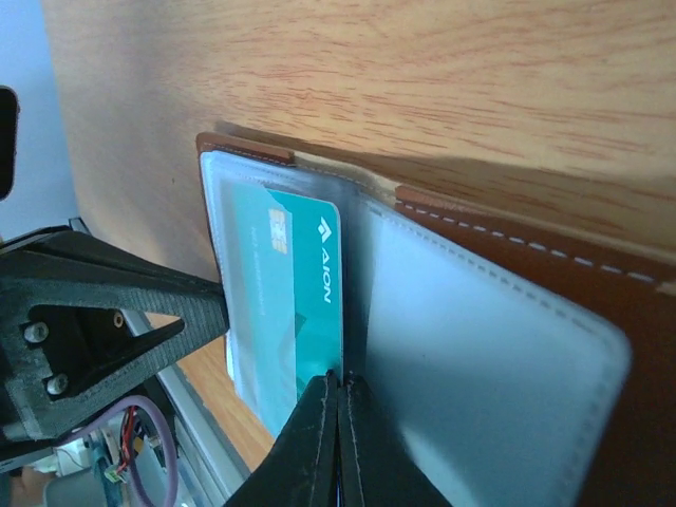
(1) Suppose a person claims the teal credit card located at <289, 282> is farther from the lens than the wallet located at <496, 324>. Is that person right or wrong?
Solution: right
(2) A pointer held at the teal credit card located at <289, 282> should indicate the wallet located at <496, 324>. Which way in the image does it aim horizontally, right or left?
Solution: right
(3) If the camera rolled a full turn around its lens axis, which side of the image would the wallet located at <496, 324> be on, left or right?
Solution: right
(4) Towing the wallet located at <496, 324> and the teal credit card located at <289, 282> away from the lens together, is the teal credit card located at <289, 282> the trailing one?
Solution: no
